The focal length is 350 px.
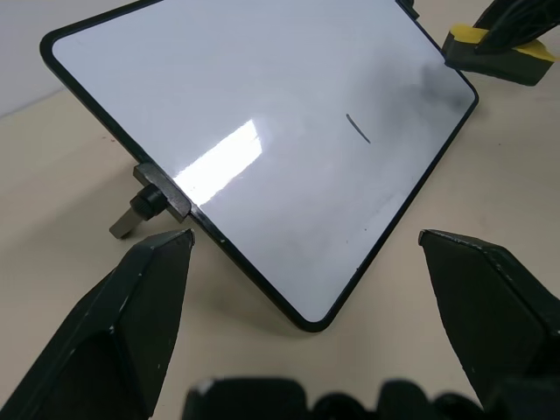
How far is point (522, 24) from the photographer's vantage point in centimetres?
21.3

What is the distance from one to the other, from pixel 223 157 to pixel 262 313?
94 millimetres

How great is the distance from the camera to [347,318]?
19.5 cm

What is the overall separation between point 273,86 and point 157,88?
0.070 m

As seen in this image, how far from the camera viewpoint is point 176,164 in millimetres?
163

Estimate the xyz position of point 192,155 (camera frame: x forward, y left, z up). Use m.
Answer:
(0.170, 0.043, 0.029)

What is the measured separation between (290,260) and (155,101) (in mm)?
105

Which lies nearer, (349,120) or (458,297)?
(458,297)

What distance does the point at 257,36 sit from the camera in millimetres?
216

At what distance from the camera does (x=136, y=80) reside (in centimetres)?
16.8

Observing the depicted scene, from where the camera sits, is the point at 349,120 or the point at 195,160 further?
the point at 349,120

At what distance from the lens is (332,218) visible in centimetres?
19.8

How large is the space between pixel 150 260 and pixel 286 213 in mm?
118

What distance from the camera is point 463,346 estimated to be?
0.260 ft

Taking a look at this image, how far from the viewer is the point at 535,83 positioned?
0.233m

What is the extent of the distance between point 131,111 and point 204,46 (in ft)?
0.210

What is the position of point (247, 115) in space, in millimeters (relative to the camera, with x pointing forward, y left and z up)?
(193, 19, 56)

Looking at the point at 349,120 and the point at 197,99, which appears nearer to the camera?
the point at 197,99

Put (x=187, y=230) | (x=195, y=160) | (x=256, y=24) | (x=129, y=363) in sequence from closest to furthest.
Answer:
(x=129, y=363)
(x=187, y=230)
(x=195, y=160)
(x=256, y=24)

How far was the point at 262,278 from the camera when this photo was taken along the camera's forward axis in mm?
169

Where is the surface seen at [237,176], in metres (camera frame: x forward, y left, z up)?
(0.178, 0.022, 0.019)

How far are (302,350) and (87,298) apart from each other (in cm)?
14.5

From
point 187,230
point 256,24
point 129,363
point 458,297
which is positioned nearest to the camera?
point 129,363
